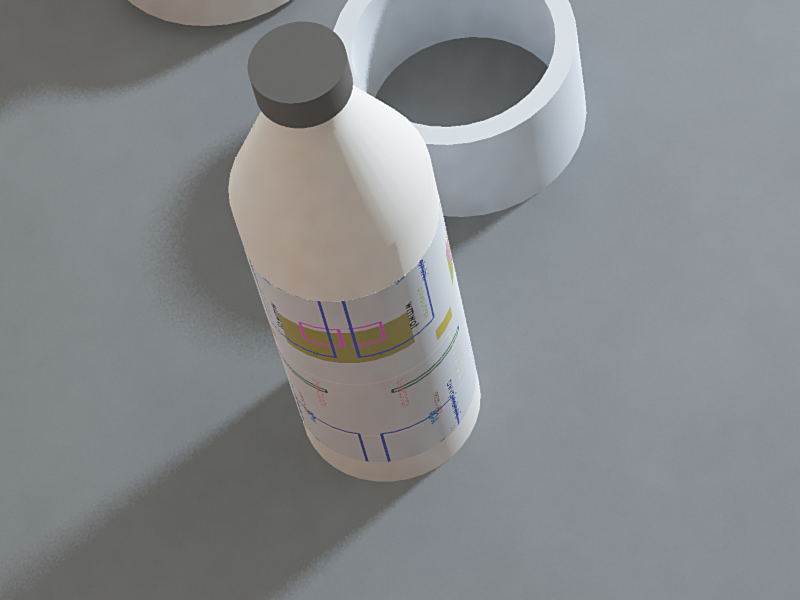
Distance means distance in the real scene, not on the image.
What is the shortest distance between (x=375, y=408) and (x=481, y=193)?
4.80 inches

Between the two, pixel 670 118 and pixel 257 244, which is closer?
pixel 257 244

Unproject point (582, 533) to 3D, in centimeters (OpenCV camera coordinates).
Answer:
(6.4, 8.1, 94.8)

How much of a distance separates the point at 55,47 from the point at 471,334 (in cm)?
22.1

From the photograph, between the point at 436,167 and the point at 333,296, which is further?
the point at 436,167

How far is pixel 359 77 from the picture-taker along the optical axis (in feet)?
3.373

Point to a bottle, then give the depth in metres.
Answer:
(352, 263), 0.845 metres

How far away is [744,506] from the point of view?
0.945 m

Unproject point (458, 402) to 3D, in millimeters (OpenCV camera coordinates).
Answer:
(20, 36, 950)

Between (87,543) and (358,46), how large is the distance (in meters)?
0.212

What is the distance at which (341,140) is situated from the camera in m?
0.823

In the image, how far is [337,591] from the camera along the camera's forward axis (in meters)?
0.948

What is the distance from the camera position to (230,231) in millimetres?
1033

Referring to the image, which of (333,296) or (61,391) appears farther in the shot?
(61,391)

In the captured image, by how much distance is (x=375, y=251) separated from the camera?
0.845 metres

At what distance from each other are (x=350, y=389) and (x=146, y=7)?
24.1 centimetres

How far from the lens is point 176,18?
1.080 metres

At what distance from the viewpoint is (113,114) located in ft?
3.506
